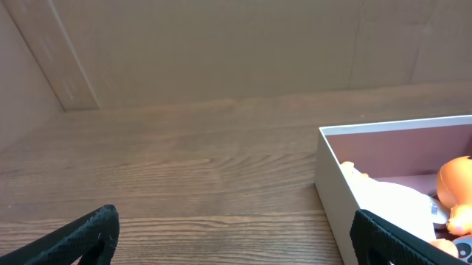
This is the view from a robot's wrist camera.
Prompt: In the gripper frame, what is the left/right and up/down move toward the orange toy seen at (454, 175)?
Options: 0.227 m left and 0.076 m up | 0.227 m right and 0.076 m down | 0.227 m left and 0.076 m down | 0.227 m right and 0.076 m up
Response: 0.227 m right and 0.076 m down

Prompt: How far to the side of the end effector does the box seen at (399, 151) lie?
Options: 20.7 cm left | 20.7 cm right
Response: 20.7 cm right

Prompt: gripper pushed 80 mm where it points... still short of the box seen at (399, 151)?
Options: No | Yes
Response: Yes

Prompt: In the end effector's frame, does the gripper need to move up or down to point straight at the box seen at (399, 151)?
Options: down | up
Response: down

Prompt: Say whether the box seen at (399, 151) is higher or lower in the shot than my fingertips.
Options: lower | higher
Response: higher

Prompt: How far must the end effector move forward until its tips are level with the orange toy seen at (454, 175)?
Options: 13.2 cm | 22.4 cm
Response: 13.2 cm

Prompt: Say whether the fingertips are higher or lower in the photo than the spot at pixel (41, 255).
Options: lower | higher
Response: higher

